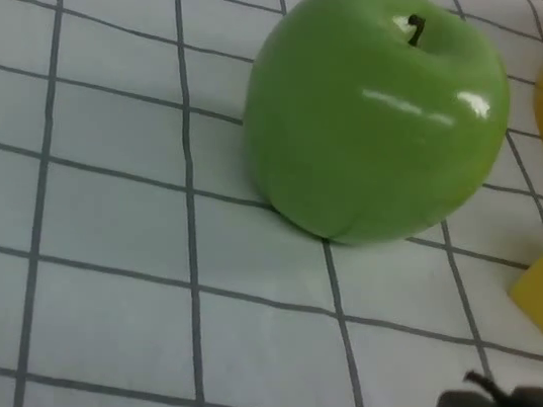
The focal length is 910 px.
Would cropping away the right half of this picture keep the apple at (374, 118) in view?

no

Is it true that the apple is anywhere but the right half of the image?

no

